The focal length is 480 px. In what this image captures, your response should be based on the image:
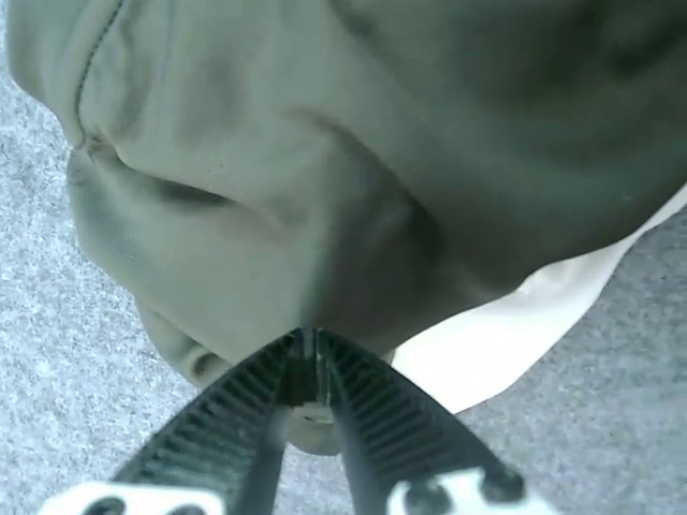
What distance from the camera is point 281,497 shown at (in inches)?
8.91

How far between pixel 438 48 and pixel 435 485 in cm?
9.0

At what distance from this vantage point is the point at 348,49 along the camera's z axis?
0.102 meters

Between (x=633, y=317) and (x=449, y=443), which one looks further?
(x=633, y=317)

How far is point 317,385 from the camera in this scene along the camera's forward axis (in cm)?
11.8

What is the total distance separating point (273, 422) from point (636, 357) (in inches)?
5.98

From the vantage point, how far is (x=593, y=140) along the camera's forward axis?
122 millimetres

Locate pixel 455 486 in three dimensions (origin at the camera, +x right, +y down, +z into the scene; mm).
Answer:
(17, 35, 74)

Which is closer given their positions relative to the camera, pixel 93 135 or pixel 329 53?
pixel 329 53

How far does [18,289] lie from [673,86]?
26.3 cm

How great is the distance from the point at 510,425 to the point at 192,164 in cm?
16.1

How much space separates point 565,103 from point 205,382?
13.4 centimetres

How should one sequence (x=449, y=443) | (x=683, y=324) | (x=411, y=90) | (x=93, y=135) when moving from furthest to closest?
(x=683, y=324) → (x=93, y=135) → (x=411, y=90) → (x=449, y=443)

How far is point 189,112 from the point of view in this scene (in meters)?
0.115

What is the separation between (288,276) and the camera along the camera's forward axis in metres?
0.123

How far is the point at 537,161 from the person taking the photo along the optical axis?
117mm

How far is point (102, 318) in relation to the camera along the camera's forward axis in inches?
8.70

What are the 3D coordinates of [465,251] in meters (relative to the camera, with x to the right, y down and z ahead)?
(0.030, -0.002, 0.116)

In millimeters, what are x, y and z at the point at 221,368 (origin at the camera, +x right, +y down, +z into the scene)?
(-38, 35, 155)

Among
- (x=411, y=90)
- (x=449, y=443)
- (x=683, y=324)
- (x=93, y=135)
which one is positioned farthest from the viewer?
(x=683, y=324)

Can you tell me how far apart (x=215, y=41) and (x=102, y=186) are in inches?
3.02

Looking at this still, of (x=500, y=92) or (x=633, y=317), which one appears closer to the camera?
(x=500, y=92)

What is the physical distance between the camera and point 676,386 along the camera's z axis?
7.23 inches
